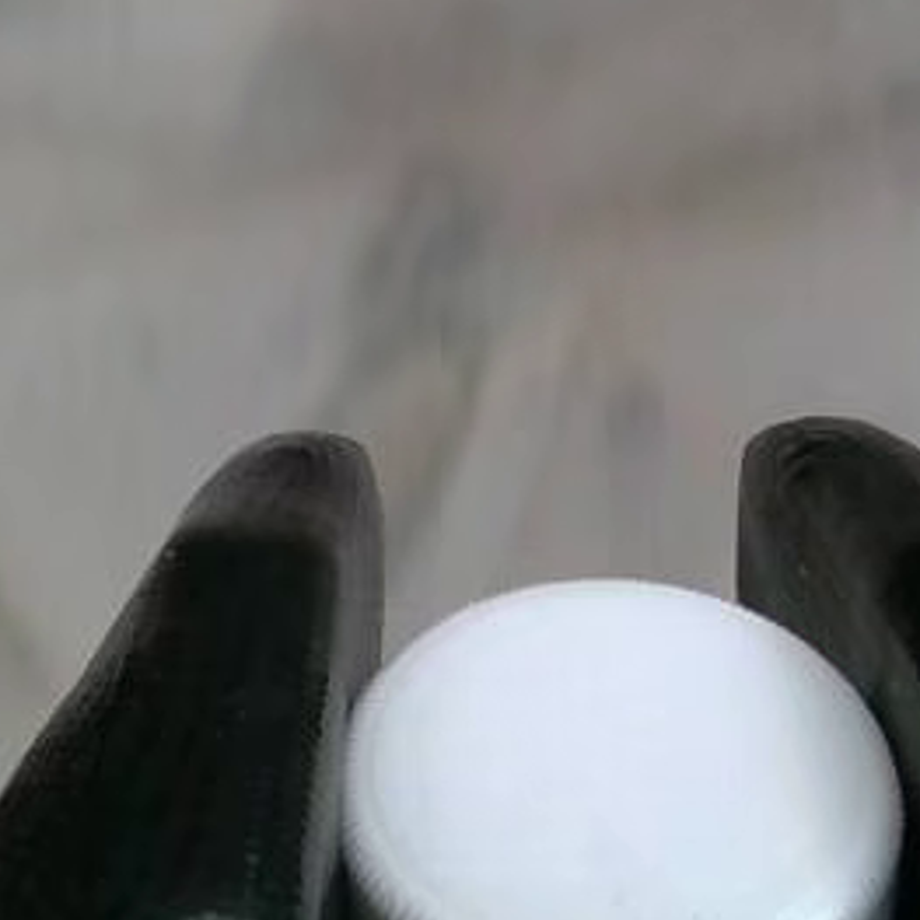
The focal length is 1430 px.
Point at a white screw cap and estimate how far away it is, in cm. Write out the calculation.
Location: (617, 848)
Opposite edges: (352, 871), (889, 914)
Apparent size = √((889 - 352)² + (914 - 871)²) = 539 px
True size ≈ 2.5 cm
Depth = focal length × true size / apparent size = 1430 × 2.5 / 539 = 6.6 cm
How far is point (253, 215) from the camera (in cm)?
78.7
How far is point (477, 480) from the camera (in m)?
0.729
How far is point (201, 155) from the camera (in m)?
0.798
